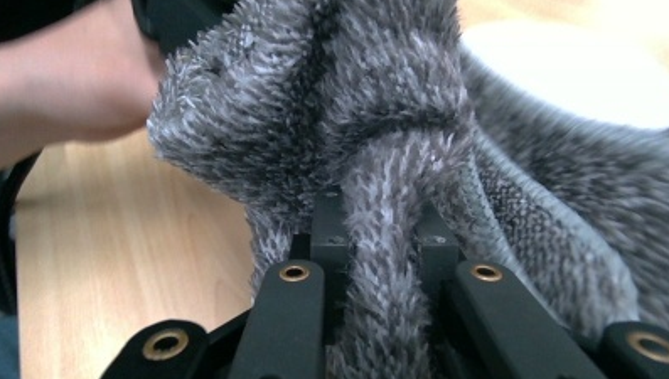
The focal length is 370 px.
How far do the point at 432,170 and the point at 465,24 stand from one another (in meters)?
0.292

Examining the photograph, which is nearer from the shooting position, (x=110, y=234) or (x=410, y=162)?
(x=410, y=162)

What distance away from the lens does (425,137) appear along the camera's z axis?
8.6 cm

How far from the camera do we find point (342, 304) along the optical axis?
0.080 m

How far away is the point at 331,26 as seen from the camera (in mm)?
85

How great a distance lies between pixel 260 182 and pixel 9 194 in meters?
0.299

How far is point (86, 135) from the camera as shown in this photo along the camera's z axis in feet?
0.662

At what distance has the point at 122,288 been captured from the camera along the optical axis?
0.237m

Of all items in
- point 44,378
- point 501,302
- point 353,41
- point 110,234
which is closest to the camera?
point 501,302

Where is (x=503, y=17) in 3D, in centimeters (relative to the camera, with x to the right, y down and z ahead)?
(14.7, -15.0, 31.9)

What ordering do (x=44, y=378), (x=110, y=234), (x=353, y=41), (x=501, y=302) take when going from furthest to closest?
(x=110, y=234) > (x=44, y=378) > (x=353, y=41) > (x=501, y=302)

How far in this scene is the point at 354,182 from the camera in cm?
8.8

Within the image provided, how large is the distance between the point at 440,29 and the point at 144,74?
14.4 centimetres

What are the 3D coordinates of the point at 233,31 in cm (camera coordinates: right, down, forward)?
(-2.5, -3.9, 9.1)

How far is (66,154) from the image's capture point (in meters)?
0.320

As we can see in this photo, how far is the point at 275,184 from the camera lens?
0.333 ft

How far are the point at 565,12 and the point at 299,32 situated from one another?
326mm

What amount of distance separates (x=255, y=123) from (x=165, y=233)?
0.652ft

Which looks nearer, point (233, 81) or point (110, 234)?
point (233, 81)

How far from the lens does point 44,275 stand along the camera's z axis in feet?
0.832

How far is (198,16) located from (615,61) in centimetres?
30.3

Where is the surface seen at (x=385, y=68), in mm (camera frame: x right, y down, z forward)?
(11, -28, 83)
